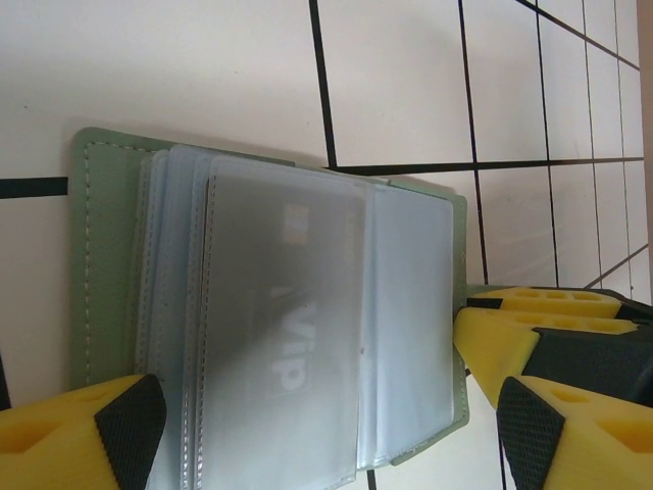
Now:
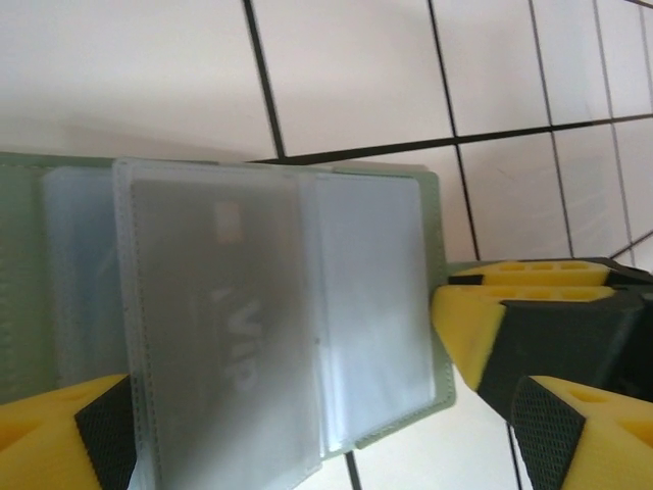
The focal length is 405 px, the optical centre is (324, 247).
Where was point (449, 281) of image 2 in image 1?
[468, 303]
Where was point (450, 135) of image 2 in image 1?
[471, 160]
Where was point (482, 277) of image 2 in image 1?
[501, 301]
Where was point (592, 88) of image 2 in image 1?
[580, 130]
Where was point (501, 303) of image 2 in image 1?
[533, 330]
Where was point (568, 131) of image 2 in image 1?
[561, 167]
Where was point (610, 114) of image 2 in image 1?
[592, 155]
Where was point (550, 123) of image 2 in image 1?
[548, 157]
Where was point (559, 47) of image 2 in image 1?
[558, 89]
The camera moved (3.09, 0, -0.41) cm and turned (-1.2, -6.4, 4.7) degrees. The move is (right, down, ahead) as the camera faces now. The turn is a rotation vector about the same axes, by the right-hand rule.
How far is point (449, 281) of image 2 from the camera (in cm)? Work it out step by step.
Match in image 1: (468, 303)
Lens distortion: small
Without the rotation = (468, 303) rotated by (1.2, 6.4, -4.7) degrees = (525, 282)
Parallax in x = 525 - 449 = 76 px
Pixels from centre = 525 - 324 = 201 px
Depth = (focal length * move right - pixels from centre * move ahead) / parallax = (405 * 3.09 - 201 * (-0.41)) / 76 = (1251.45 - (-82.41)) / 76 = 1333.86 / 76 = 17.6 cm
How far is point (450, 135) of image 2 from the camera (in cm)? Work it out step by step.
Match in image 1: (471, 160)
Lens distortion: small
Without the rotation = (471, 160) rotated by (1.2, 6.4, -4.7) degrees = (517, 132)
Parallax in x = 517 - 450 = 67 px
Pixels from centre = 517 - 324 = 193 px
Depth = (focal length * move right - pixels from centre * move ahead) / parallax = (405 * 3.09 - 193 * (-0.41)) / 67 = (1251.45 - (-79.13)) / 67 = 1330.58 / 67 = 19.9 cm
